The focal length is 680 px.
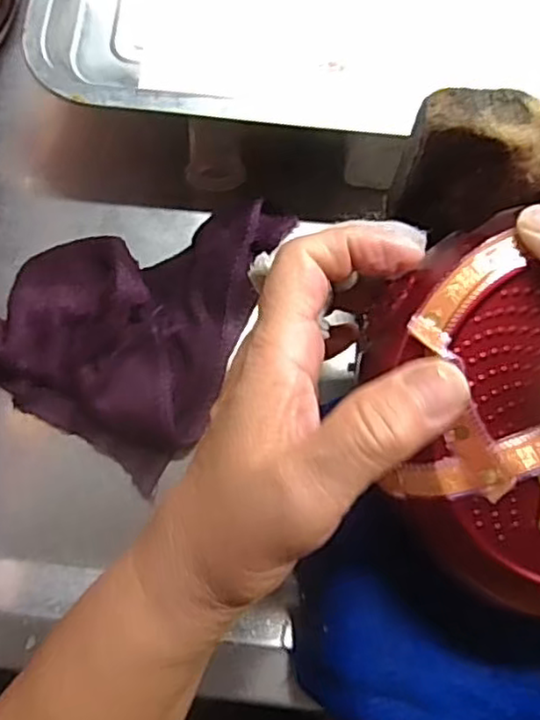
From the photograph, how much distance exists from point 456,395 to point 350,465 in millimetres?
36

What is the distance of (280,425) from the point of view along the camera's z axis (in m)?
0.213

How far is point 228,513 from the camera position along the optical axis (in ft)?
0.672

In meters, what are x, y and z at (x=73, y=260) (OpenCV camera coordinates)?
(-0.102, -0.052, 0.342)

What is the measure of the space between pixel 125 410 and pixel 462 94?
202 mm

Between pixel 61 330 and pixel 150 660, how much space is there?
0.163 m

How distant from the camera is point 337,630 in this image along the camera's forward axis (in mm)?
277

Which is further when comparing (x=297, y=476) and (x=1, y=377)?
(x=1, y=377)

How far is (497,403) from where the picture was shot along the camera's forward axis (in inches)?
8.95

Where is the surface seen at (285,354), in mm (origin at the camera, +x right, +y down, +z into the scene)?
(5, -2, 220)

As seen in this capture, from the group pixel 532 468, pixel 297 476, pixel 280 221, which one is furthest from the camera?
pixel 280 221

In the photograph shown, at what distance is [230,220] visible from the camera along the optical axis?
0.346 m

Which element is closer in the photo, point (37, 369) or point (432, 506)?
point (432, 506)

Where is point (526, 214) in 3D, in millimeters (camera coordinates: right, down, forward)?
(81, -47, 220)

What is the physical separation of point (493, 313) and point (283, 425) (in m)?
0.077

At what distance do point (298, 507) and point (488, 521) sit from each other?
73 mm

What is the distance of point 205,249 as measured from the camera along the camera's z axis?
1.125 ft

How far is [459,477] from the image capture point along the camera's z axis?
22.8cm

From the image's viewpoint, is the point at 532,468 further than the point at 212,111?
No

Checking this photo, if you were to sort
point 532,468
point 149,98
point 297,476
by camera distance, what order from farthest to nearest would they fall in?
point 149,98 > point 532,468 > point 297,476

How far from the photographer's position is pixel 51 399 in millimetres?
331

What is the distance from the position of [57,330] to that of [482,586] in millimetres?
212

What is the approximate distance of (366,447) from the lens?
194 mm
